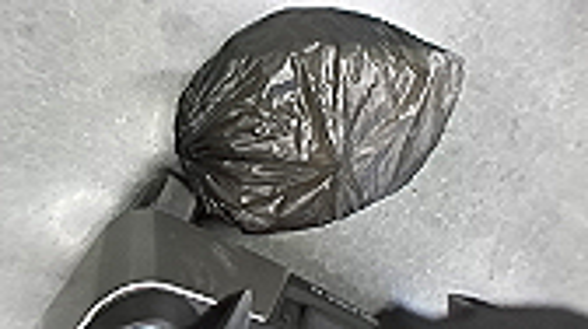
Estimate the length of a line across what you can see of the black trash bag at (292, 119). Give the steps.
Real size ~ 34.6 cm
Opposite edges: (176, 119), (446, 119)
Size in the image = 446 - 176 = 270 px
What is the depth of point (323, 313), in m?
0.417
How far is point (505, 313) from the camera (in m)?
0.210
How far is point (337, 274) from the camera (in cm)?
67.5
